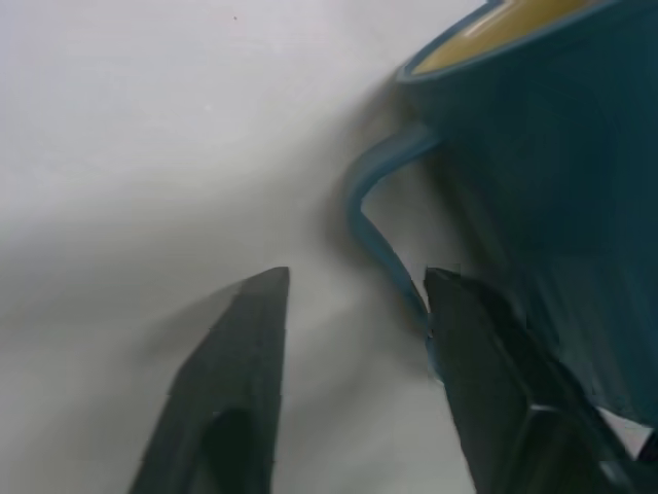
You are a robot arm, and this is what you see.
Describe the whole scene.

A dark teal-blue mug with a yellowish interior is partly in view at the right, its handle pointing left. Two dark gripper fingers reach up from the bottom edge, one on each side of the lower part of the handle. The background is a plain whitish surface with soft shadows.

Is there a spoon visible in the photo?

No, there isn't.

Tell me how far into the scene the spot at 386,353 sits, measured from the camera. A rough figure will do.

0.12 m

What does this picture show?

A robot gripper's two dark fingers are near the handle of a blue mug with a yellow inside, on a pale surface.

